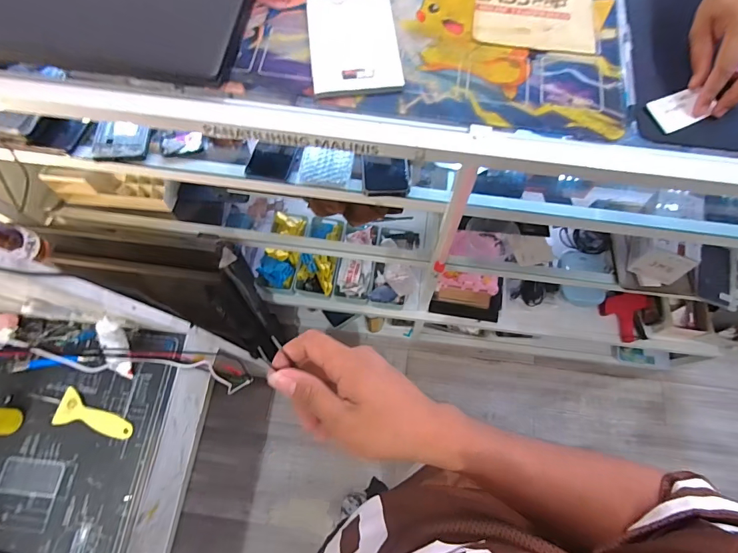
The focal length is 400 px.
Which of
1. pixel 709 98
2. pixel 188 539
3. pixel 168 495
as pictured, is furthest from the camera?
pixel 188 539

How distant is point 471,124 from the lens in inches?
18.15

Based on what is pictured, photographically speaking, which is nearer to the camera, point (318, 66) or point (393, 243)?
point (318, 66)

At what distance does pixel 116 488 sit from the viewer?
61.0 centimetres

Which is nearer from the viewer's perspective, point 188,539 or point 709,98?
point 709,98

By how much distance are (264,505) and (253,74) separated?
49.87 inches

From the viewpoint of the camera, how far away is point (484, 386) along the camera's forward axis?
137.0 cm

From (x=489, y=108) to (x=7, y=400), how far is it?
83.0 cm

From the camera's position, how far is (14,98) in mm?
623

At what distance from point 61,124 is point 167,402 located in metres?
0.507

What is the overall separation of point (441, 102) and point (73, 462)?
2.417 feet

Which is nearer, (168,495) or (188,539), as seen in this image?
(168,495)

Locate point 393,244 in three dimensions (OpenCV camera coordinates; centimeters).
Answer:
(7.4, -9.2, 116.2)

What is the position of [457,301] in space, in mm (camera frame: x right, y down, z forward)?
(259, 72, 1133)

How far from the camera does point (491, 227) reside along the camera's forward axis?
0.857 metres

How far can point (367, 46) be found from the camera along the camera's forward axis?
1.613ft

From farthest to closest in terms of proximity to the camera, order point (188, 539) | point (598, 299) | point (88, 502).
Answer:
point (188, 539) → point (598, 299) → point (88, 502)

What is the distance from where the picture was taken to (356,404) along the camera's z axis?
0.976ft

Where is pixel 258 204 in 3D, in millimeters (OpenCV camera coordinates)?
(-348, -228, 1305)

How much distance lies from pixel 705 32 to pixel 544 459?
0.507m

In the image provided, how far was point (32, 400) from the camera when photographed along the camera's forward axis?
0.652 metres

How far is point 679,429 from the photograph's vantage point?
4.277 feet

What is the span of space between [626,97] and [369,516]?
554 mm
